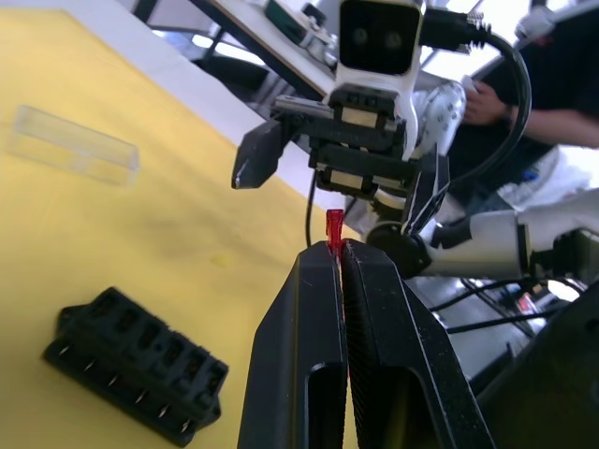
Query: Work out how far the spot at pixel (42, 354) is from the camera's viewpoint. (Unit: millimetres) No need to be exact. Number only.
Result: 189
Query: depth from camera for the spot at pixel (40, 345)
(Unit: millimetres) No need to be exact. Number only.
Result: 194
Query: For the spot at pixel (426, 31) and the spot at pixel (177, 63), which is farther from the camera?
Result: spot at pixel (177, 63)
Query: The spot at pixel (355, 256): more than 150mm from the lens or not? Answer yes or no.
Result: No
Query: Could you tell me how far apart the spot at pixel (42, 354) and the spot at pixel (107, 376) really are? (Unit: millimetres) No need to be exact. Number only.
Result: 35
